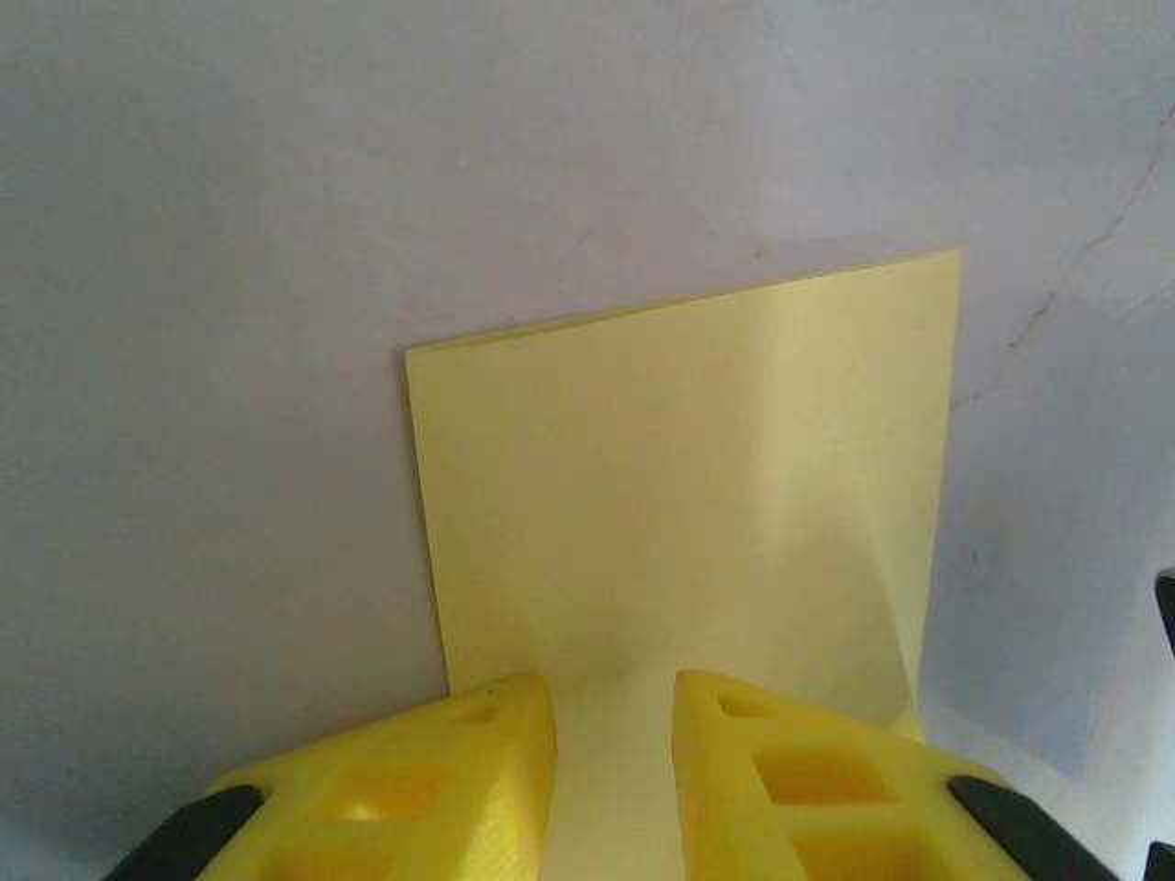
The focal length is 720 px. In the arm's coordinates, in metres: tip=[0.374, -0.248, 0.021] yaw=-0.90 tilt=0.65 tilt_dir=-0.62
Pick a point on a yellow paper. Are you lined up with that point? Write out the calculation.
Yellow paper: at (691, 485)
Where the gripper would land if it went straight down: (585, 695)
Gap right in the image ~ 0.018 m
Gap up in the image ~ 0.026 m
Image right, in the arm's axes = (cos(yaw), sin(yaw)) = (cos(-0.90), sin(-0.90)) = (0.622, -0.783)
Image up, in the arm's axes = (-sin(yaw), cos(yaw)) = (0.783, 0.622)
Move = gap right * image right + gap up * image up = 0.018 * (0.622, -0.783) + 0.026 * (0.783, 0.622) = (0.032, 0.002) m
Goal = tip + move = (0.374, -0.248) + (0.032, 0.002) = (0.406, -0.246) m
Distance to move = sqrt(0.032**2 + 0.002**2) = 0.032 m
Lined up (within 0.02 m)? 0.032 >= 0.02, so no
